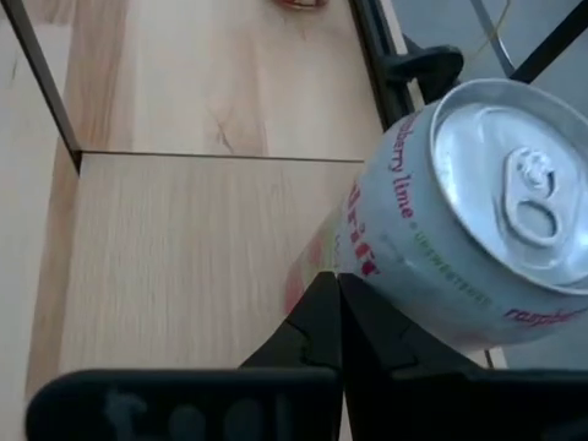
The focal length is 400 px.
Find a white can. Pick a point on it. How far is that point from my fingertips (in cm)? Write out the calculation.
Where the fingertips would meet: pixel (337, 290), depth: about 10.9 cm
White can: pixel (485, 224), depth: about 9.6 cm
Ahead = object depth - fingertip depth = 9.6 - 10.9 = -1.3 cm
Right of the fingertips: about 3.5 cm
Down from the fingertips: about -1.8 cm
Total distance = sqrt(ahead^2 + right^2 + down^2) = sqrt((-1.3)^2 + 3.5^2 + (-1.8)^2) = 4.1 cm
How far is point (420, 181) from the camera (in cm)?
9.9
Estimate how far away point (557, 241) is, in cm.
10.0
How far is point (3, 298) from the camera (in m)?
0.200
